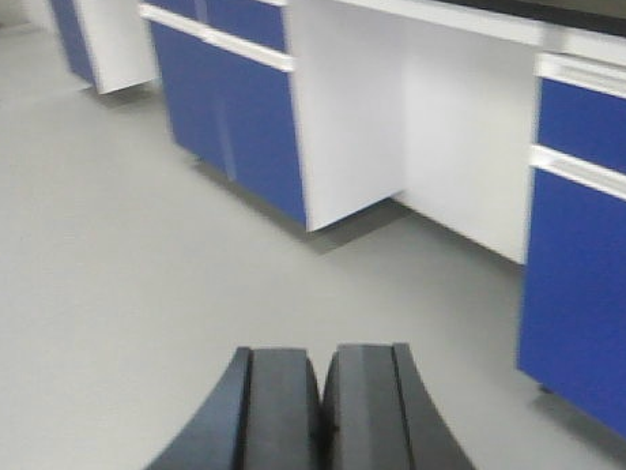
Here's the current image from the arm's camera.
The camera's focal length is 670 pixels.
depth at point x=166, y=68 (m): 2.1
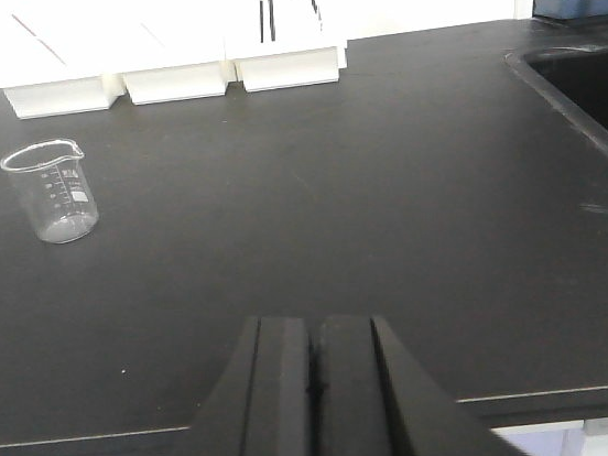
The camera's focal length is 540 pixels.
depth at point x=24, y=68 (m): 0.8
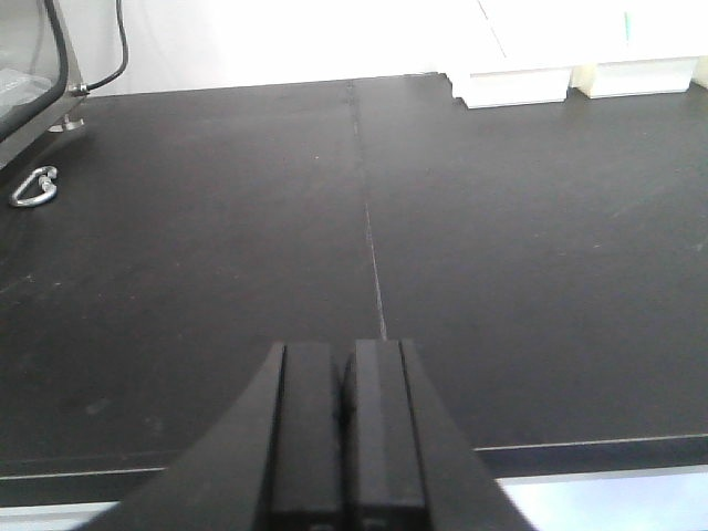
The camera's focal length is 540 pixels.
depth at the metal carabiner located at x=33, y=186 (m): 0.6
